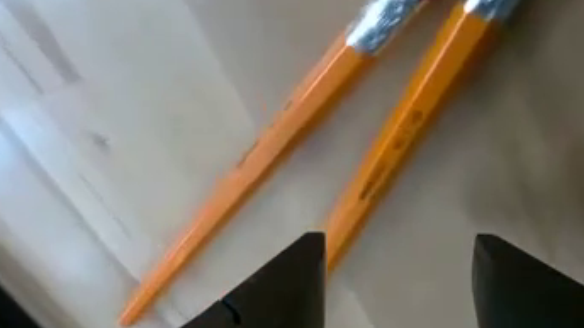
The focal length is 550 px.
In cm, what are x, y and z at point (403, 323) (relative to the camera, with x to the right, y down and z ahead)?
(2.9, 4.2, 14.1)

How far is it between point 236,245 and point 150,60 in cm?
5.5

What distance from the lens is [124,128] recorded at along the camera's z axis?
5.67 inches

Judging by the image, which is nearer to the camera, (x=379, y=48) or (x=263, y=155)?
(x=379, y=48)

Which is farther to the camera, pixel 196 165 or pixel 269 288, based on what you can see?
pixel 196 165

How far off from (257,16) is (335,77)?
0.019 metres

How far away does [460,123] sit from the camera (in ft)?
0.323

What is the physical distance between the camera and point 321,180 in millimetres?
124

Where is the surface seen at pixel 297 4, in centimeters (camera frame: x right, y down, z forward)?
(0.1, -2.9, 10.0)

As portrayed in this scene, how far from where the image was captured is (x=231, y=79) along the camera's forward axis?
11.8 centimetres

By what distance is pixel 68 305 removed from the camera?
0.740 feet

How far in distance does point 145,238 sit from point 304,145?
0.074 m

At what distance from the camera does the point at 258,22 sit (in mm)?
106

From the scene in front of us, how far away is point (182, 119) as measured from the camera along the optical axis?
0.435 ft

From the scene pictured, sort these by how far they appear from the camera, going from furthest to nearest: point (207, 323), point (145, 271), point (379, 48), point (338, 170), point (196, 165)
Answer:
point (145, 271) → point (196, 165) → point (338, 170) → point (379, 48) → point (207, 323)

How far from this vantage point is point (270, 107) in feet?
0.386

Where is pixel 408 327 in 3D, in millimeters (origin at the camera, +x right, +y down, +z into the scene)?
(31, 43, 141)

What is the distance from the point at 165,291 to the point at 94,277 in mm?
34

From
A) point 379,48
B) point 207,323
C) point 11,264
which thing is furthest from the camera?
point 11,264

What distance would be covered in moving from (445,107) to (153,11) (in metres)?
0.063

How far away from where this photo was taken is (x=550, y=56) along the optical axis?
0.084 metres

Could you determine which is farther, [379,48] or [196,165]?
[196,165]
